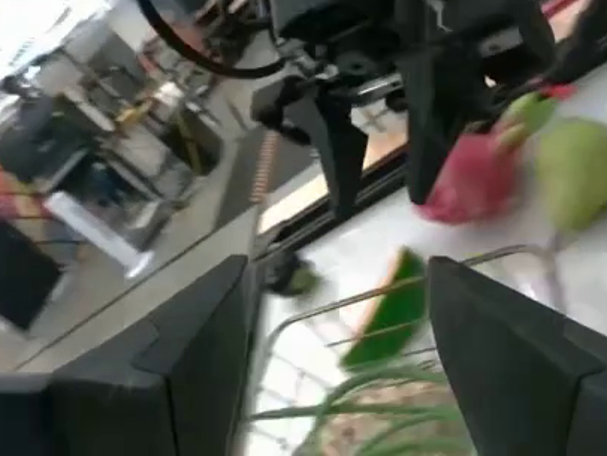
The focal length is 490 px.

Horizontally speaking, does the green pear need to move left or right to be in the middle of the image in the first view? left
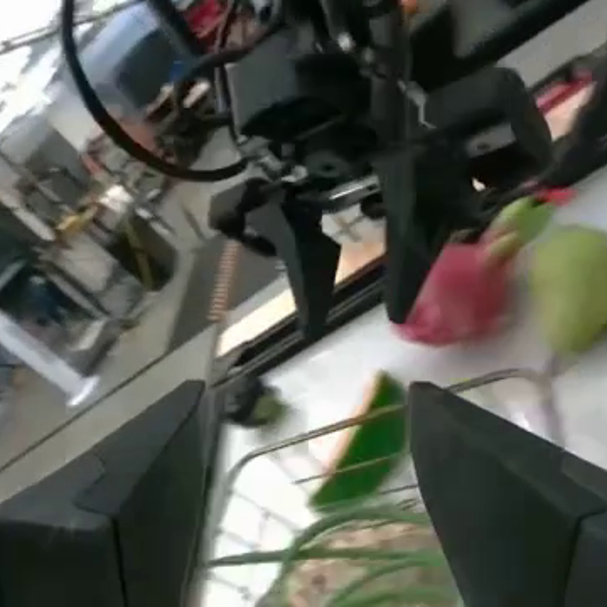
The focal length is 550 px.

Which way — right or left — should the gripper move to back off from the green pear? left
